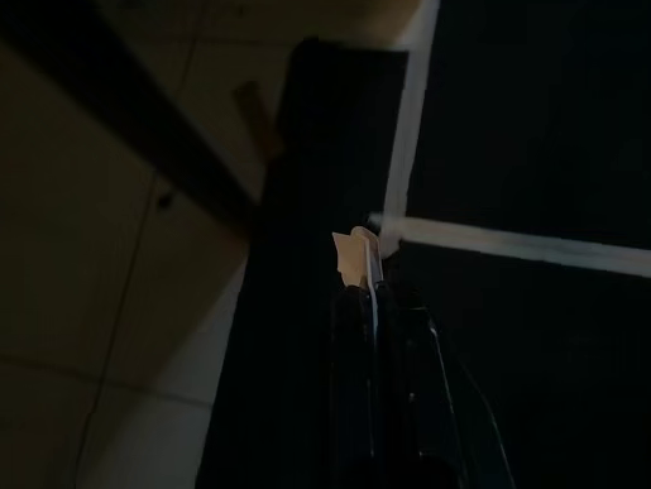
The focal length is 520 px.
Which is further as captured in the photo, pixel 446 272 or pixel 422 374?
pixel 446 272

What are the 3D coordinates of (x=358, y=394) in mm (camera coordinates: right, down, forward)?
(5, 21, 74)

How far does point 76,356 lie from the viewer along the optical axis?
802 millimetres

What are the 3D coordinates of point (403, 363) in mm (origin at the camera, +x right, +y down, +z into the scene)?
(11, 17, 76)

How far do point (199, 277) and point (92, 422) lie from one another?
0.268 metres

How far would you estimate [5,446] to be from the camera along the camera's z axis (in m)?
0.797

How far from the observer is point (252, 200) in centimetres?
72.1

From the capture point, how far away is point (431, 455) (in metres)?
0.065

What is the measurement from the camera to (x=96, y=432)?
30.41 inches

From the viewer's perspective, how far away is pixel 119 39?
372 mm

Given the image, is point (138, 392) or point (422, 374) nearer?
point (422, 374)

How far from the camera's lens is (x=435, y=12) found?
0.828m

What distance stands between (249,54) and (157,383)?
1.780ft

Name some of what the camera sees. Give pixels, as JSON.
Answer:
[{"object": "small white scrap", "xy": [355, 254]}]

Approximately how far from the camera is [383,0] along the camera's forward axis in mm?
846

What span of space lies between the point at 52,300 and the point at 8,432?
21.0cm

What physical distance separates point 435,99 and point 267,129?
265mm
